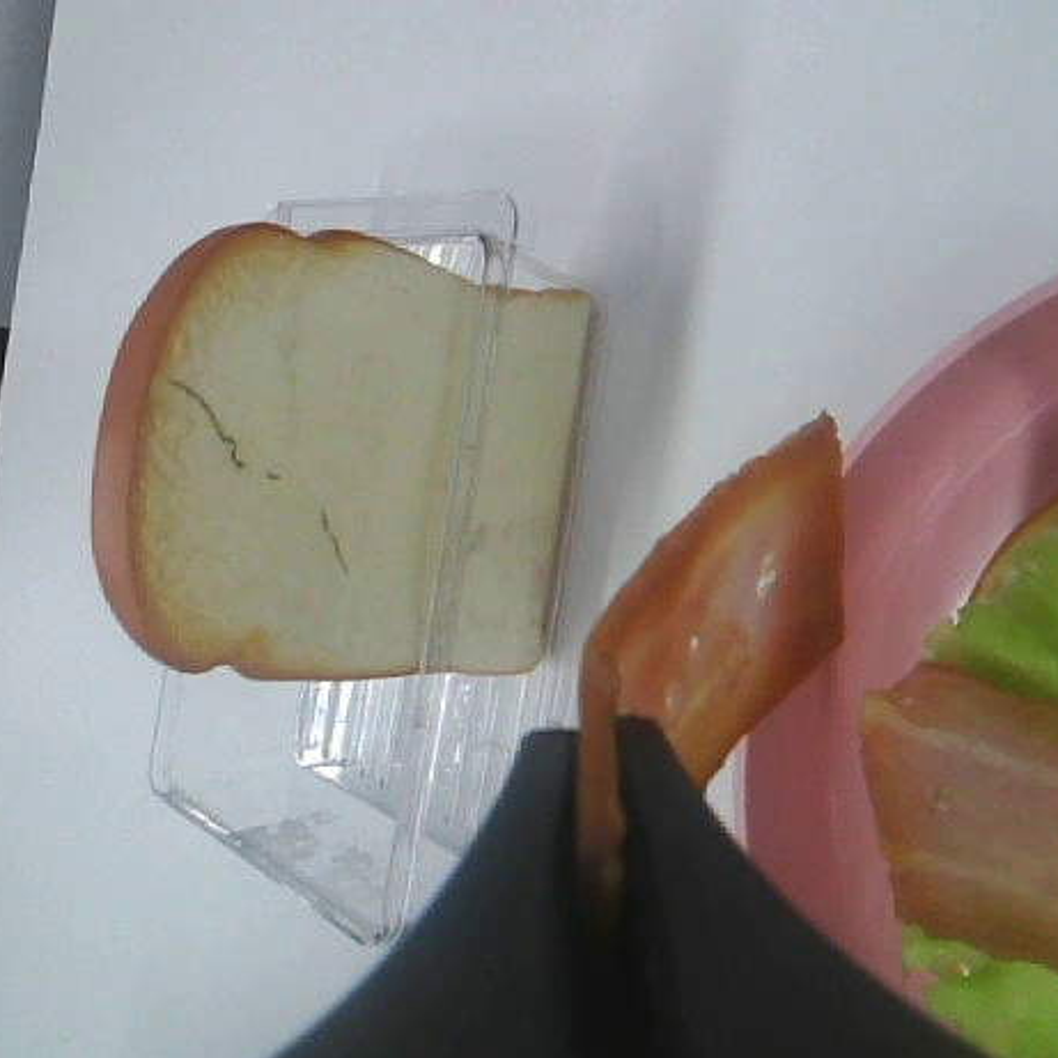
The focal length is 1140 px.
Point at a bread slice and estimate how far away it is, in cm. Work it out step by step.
Position in the image: (283, 441)
Endpoints: (311, 678), (360, 236)
Apparent size = sqrt((360 - 311)**2 + (678 - 236)**2) = 445 px
Actual size ~ 10.1 cm
Depth = focal length * actual size / apparent size = 1140 * 10.1 / 445 = 25.9 cm
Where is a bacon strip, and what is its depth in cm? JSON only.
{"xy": [1054, 838], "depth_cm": 20.0}
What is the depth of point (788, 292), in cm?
28.5
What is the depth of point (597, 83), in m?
0.336
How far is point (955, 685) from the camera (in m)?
0.213
